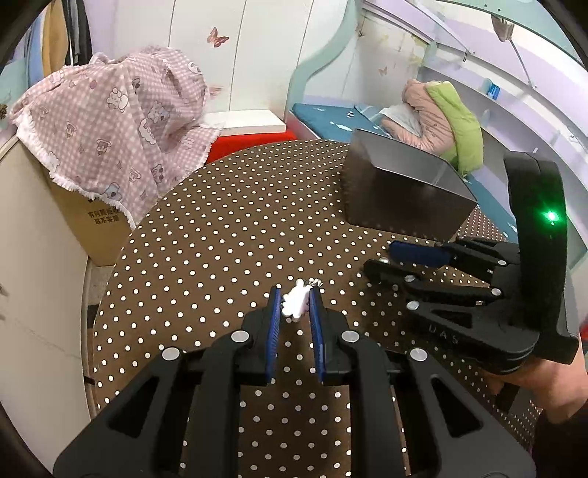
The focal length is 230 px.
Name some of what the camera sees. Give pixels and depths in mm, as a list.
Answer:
- dotted brown table (228, 235): 184 mm
- small white charm (295, 302): 128 mm

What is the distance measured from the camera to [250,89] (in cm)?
116.4

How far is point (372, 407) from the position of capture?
0.045 meters

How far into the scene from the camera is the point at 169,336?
0.393ft

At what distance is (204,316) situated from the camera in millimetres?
135

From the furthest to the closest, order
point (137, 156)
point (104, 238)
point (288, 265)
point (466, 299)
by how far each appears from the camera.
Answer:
point (104, 238) → point (137, 156) → point (288, 265) → point (466, 299)

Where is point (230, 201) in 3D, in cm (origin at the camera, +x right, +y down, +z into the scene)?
(-6.2, -3.4, 21.2)

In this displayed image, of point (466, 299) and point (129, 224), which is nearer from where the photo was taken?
point (466, 299)

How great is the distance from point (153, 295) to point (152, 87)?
2.359 ft

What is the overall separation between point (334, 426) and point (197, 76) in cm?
119.5

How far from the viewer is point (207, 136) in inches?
38.71

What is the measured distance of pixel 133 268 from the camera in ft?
0.470

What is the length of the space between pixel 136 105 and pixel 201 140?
55.2 cm

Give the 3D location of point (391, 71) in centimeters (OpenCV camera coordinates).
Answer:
(77.1, -131.3, 130.5)

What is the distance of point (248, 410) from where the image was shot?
0.328ft

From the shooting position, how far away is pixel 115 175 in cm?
52.4

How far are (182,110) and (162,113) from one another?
170 mm

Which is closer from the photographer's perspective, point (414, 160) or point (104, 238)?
point (414, 160)
